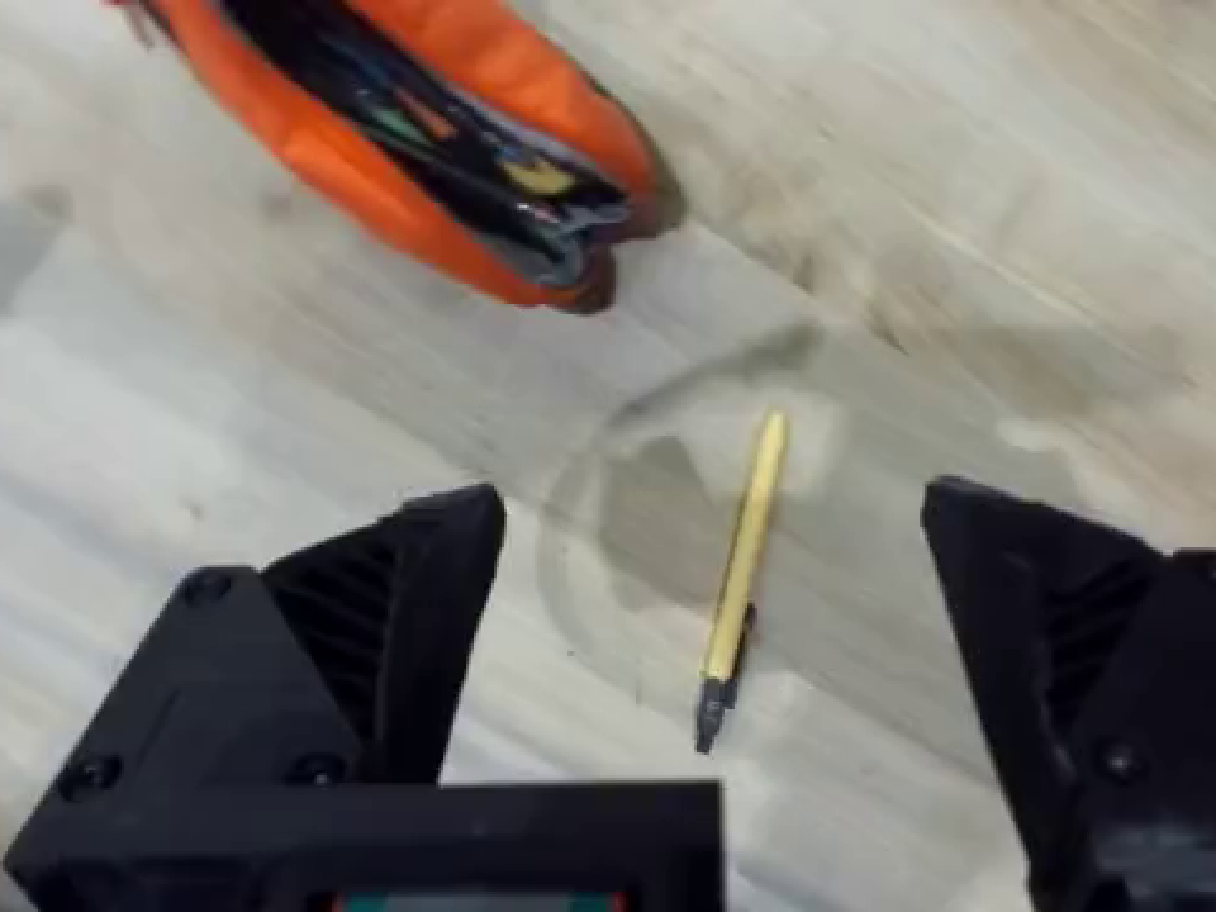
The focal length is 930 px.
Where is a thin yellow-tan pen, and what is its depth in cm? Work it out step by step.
Location: (733, 619)
Edges: (702, 751), (781, 413)
Size in the image = √((781 - 702)² + (751 - 413)²) = 347 px
Physical size ≈ 14.6 cm
Distance = focal length · physical size / size in the image = 930 · 14.6 / 347 = 39.1 cm
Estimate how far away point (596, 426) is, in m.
0.383
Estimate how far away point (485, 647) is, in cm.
39.3
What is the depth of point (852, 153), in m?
0.371
